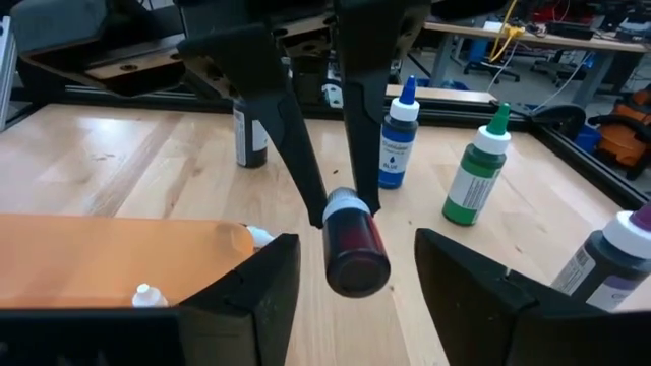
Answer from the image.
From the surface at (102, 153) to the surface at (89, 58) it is 11.3 inches.
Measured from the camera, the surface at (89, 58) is 4.9 inches away.
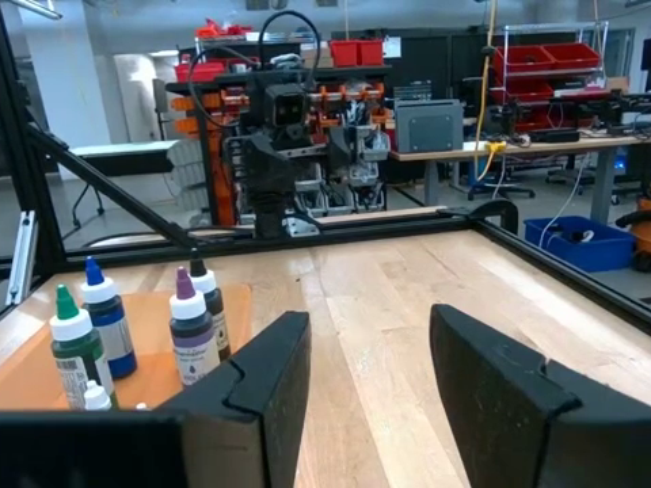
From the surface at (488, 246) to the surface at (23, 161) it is 28.6 inches.
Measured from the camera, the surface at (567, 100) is 140.5 inches away.
